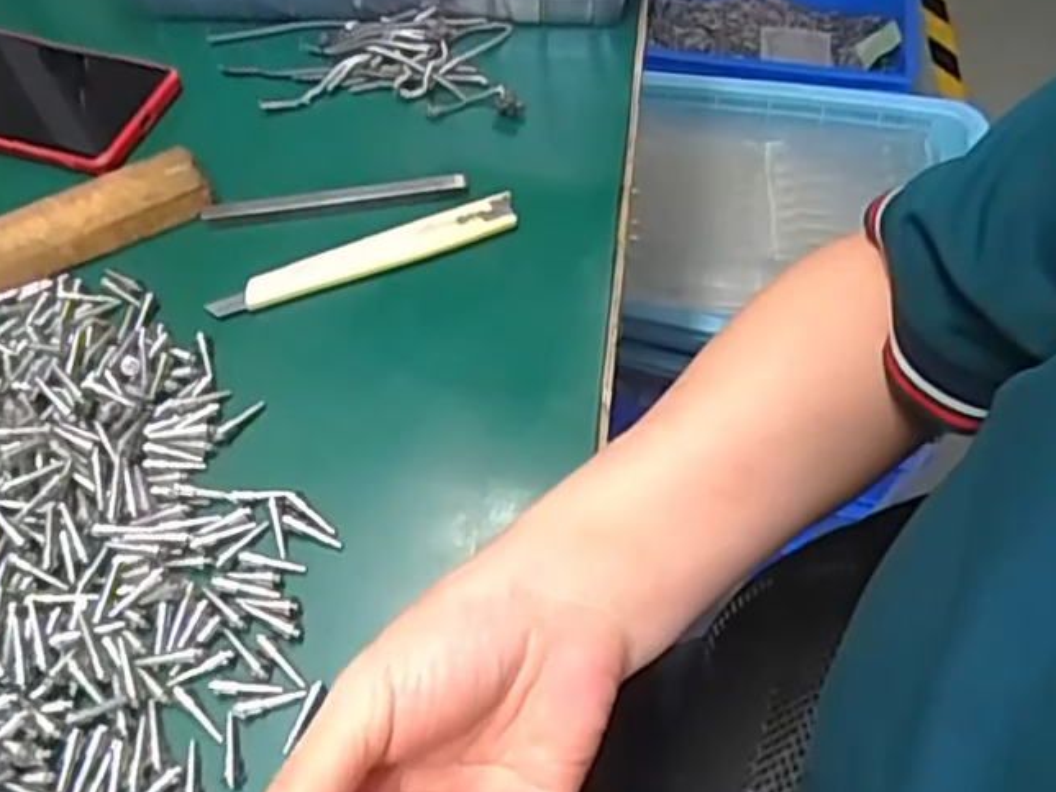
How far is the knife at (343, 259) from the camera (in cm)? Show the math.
Edges: (209, 306), (515, 209)
Actual size parallel to the image plane ≈ 14.5 cm
Size in the image = sqrt((515 - 209)^2 + (306 - 209)^2) = 321 px
Focal length ≈ 940 px
Depth = focal length * actual size / size in the image = 940 * 14.5 / 321 = 42.5 cm
